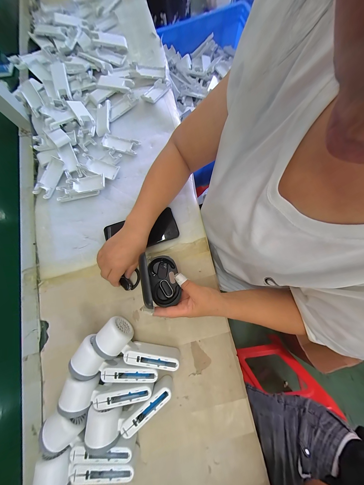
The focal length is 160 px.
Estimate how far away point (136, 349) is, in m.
0.287
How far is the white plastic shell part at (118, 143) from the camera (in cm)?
42.8
